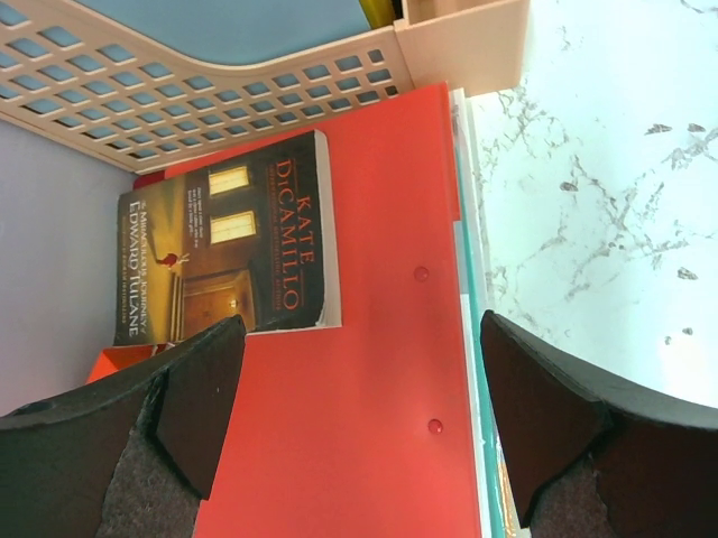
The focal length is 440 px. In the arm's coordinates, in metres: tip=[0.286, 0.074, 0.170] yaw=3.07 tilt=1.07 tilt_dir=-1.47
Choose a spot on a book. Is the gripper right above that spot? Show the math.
Book: pixel (228, 238)
Going straight down, the gripper lands at: (423, 332)
Offset right in the picture ≈ -0.136 m
Offset up in the picture ≈ 0.067 m
Picture right, in the arm's axes = (cos(yaw), sin(yaw)) = (cos(3.07), sin(3.07)) = (-0.997, 0.072)
Picture up, in the arm's axes = (-sin(yaw), cos(yaw)) = (-0.072, -0.997)
Move = offset right × picture right + offset up × picture up = -0.136 × (-0.997, 0.072) + 0.067 × (-0.072, -0.997) = (0.131, -0.077) m
New position = tip + move = (0.286, 0.074) + (0.131, -0.077) = (0.417, -0.003) m
Length of the move = √(0.131² + (-0.077)²) = 0.152 m
Lined up (within 0.02 m)? 0.152 ≥ 0.02, so no
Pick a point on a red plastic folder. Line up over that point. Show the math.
Red plastic folder: pixel (350, 445)
Going straight down, the gripper lands at: (423, 332)
Offset right in the picture ≈ -0.049 m
Offset up in the picture ≈ -0.068 m
Picture right, in the arm's axes = (cos(yaw), sin(yaw)) = (cos(3.07), sin(3.07)) = (-0.997, 0.072)
Picture up, in the arm's axes = (-sin(yaw), cos(yaw)) = (-0.072, -0.997)
Move = offset right × picture right + offset up × picture up = -0.049 × (-0.997, 0.072) + (-0.068) × (-0.072, -0.997) = (0.054, 0.064) m
New position = tip + move = (0.286, 0.074) + (0.054, 0.064) = (0.340, 0.138) m
Length of the move = √(0.054² + 0.064²) = 0.084 m
Already lined up (within 0.02 m)? 0.084 ≥ 0.02, so no
